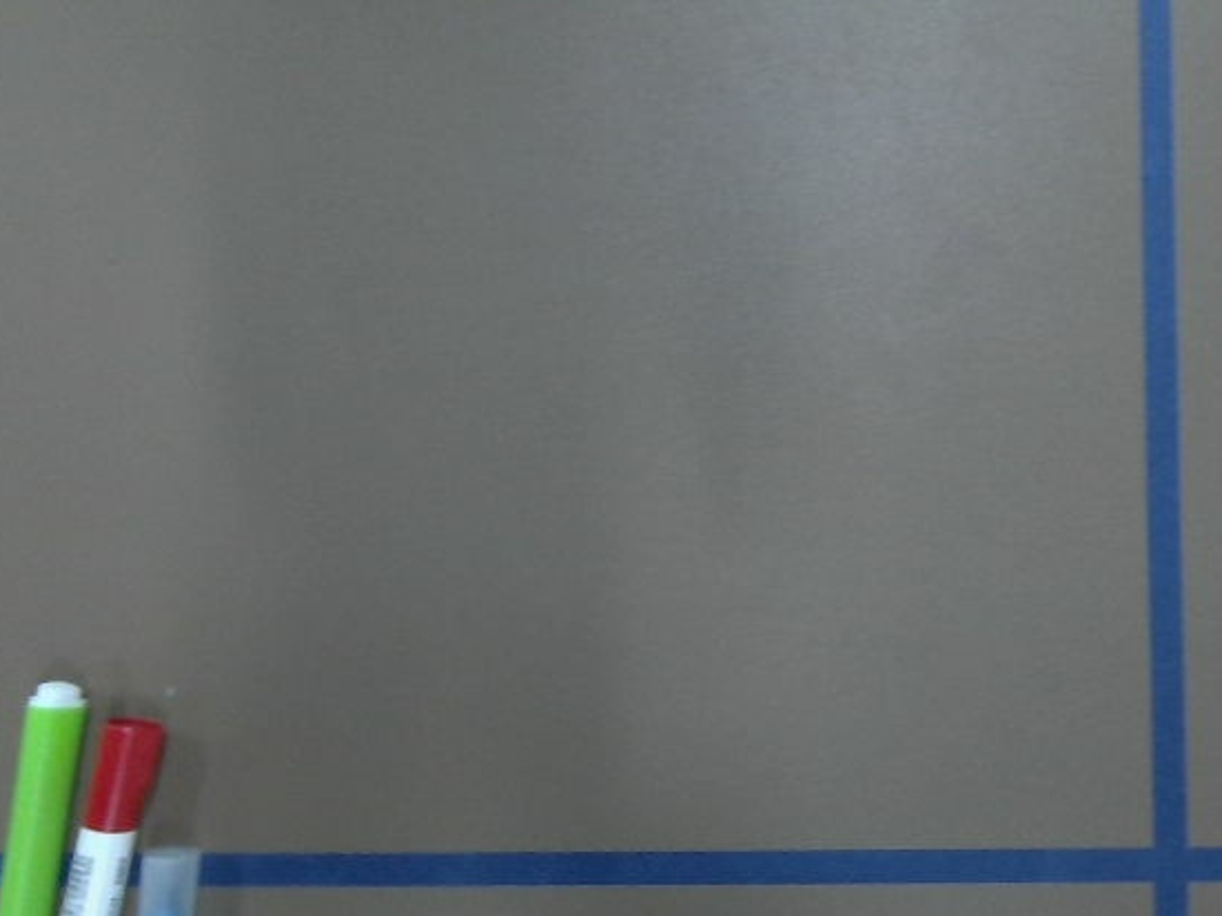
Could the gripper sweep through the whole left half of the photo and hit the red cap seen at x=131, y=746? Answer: Yes
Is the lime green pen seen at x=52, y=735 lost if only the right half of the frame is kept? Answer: Yes
